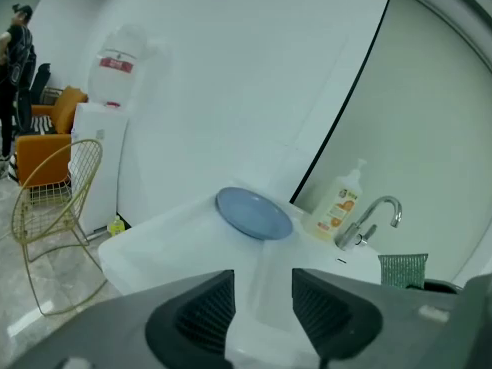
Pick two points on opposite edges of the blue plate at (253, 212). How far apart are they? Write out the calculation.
Actual span ≈ 24.3 cm
Edge pixels: (216, 196), (290, 233)
Apparent span = √((290 - 216)² + (233 - 196)²) = 83 px
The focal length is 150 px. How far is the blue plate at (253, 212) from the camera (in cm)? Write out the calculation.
Depth = focal length × actual span / apparent span = 150 × 24.3 / 83 = 43.9 cm
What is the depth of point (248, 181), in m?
0.60
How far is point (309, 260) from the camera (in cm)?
40.3
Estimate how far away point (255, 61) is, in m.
0.49
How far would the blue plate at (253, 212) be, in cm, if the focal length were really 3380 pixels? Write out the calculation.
Depth = focal length × actual span / apparent span = 3380 × 24.3 / 83 = 989.6 cm
